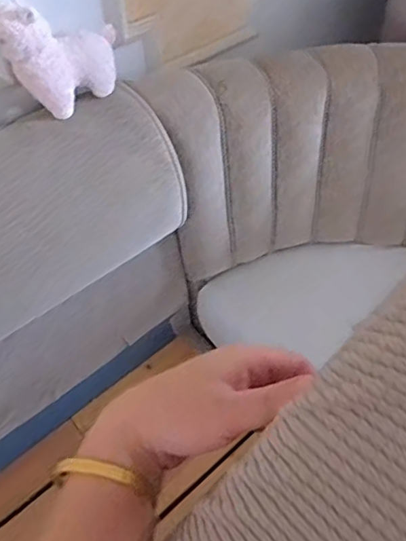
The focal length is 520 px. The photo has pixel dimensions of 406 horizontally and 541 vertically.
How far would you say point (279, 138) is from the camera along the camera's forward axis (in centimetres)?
111.0

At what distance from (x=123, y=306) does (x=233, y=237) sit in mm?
312

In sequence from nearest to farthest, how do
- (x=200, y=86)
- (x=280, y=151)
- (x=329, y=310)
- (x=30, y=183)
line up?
(x=30, y=183) → (x=200, y=86) → (x=280, y=151) → (x=329, y=310)

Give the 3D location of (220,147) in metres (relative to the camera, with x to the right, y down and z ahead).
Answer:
(0.036, -0.258, 1.071)

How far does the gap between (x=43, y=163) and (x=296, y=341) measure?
2.581ft

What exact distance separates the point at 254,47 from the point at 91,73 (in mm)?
453

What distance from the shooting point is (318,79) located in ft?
3.572

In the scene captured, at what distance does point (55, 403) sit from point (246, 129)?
2.536 ft

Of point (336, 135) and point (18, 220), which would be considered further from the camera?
point (336, 135)

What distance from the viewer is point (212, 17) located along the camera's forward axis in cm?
112.2

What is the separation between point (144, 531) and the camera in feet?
1.036

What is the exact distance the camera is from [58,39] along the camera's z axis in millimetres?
888

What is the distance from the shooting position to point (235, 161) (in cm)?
110.7

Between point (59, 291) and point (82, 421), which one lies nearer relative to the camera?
point (59, 291)

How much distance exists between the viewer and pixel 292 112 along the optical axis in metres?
1.081

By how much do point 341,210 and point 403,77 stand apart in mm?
342

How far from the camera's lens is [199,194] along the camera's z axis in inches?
43.75

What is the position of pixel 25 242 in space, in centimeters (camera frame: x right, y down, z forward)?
(-31.9, -5.2, 93.7)

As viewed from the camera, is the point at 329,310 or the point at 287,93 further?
the point at 329,310

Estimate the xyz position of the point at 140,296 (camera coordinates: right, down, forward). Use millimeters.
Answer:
(-151, 61, 1282)

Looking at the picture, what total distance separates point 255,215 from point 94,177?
422 millimetres

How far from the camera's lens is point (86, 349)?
1263mm

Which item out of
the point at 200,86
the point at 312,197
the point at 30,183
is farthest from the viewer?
the point at 312,197
